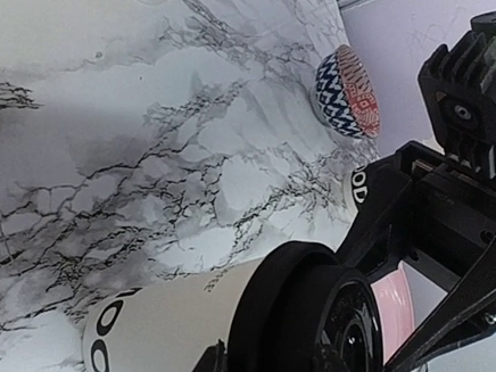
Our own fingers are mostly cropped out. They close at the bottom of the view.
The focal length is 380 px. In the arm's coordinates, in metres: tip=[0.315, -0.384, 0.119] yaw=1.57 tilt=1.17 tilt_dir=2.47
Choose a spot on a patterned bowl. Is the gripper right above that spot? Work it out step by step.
Patterned bowl: pixel (346, 105)
Going straight down, the gripper lands at: (270, 363)
Error right in the picture ≈ 0.242 m
Error up in the picture ≈ 0.215 m
Picture right, in the arm's axes = (cos(yaw), sin(yaw)) = (cos(1.57), sin(1.57)) = (0.001, 1.000)
Picture up, in the arm's axes = (-sin(yaw), cos(yaw)) = (-1.000, 0.001)
Move = error right × picture right + error up × picture up = 0.242 × (0.001, 1.000) + 0.215 × (-1.000, 0.001) = (-0.215, 0.242) m
Goal = tip + move = (0.315, -0.384) + (-0.215, 0.242) = (0.100, -0.142) m
Length of the move = √((-0.215)² + 0.242²) = 0.324 m
Lined up (within 0.02 m)? 0.324 ≥ 0.02, so no
